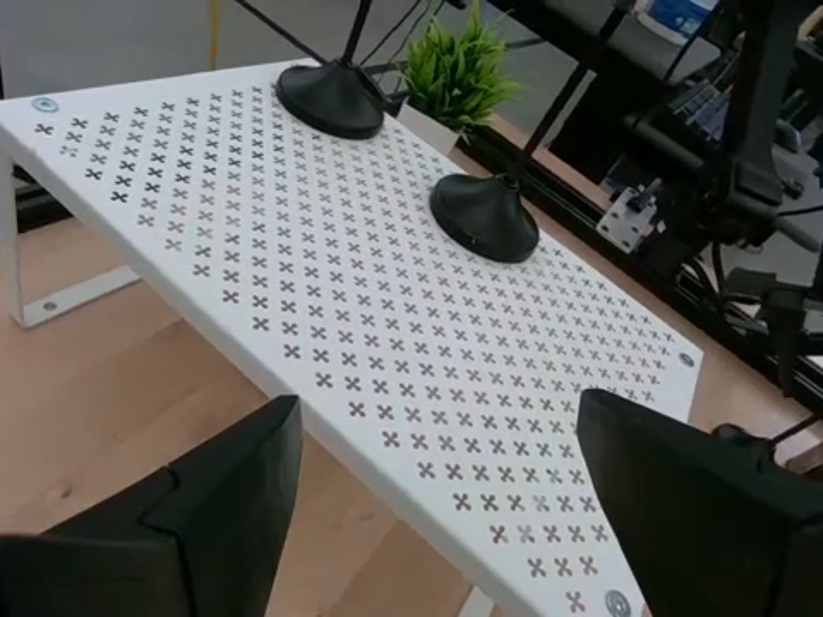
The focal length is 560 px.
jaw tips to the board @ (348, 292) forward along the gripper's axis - 5 in
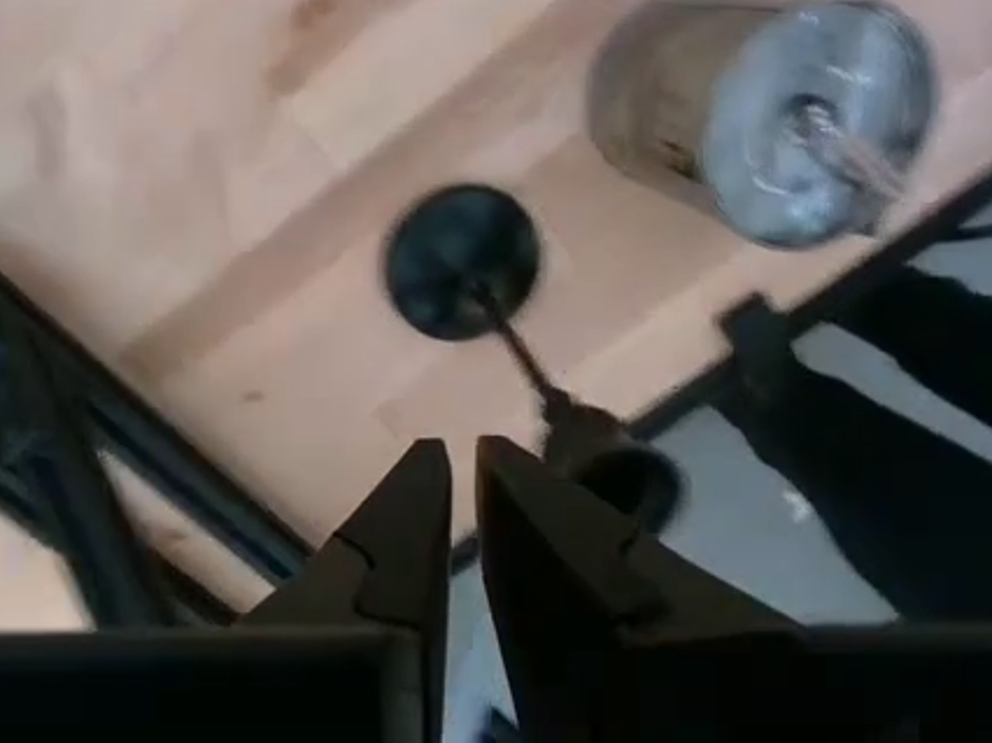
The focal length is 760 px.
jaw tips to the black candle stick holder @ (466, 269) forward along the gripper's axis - 8 in
